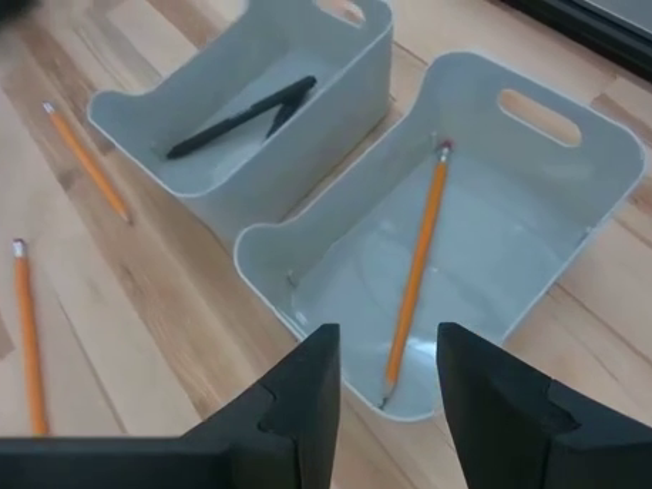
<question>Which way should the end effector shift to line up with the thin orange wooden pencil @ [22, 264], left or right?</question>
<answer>left</answer>
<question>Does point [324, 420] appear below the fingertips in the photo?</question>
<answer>yes</answer>
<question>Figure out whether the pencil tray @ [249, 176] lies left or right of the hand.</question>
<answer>left</answer>
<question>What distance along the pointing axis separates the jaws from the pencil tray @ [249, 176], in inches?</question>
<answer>7.4 in</answer>
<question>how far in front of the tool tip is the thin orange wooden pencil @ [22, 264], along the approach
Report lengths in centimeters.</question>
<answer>24.4 cm</answer>
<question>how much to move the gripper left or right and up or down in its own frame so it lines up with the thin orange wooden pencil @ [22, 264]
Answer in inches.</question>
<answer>10.5 in to the left; 3.0 in down</answer>
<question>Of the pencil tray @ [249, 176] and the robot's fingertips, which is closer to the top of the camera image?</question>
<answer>the pencil tray @ [249, 176]</answer>
